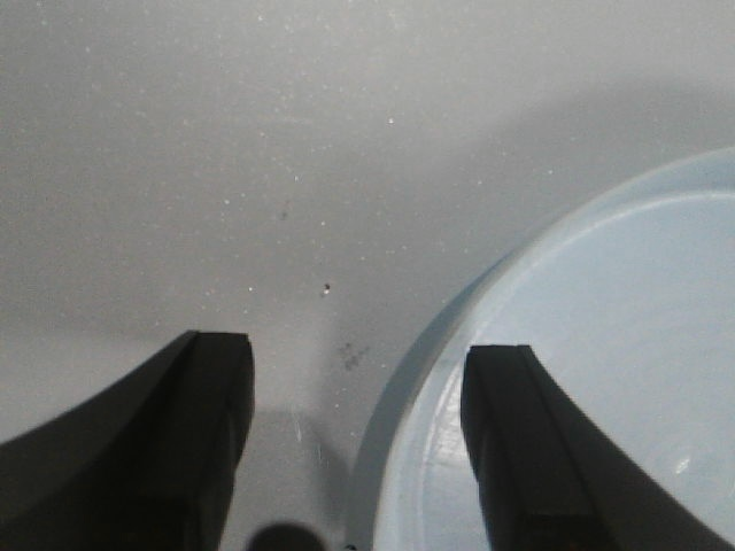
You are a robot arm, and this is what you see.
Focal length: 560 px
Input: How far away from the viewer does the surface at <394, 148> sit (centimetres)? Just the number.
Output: 13.8
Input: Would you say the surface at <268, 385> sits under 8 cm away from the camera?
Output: No.
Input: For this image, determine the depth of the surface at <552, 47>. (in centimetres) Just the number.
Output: 14.0
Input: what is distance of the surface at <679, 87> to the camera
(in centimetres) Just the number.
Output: 14.7
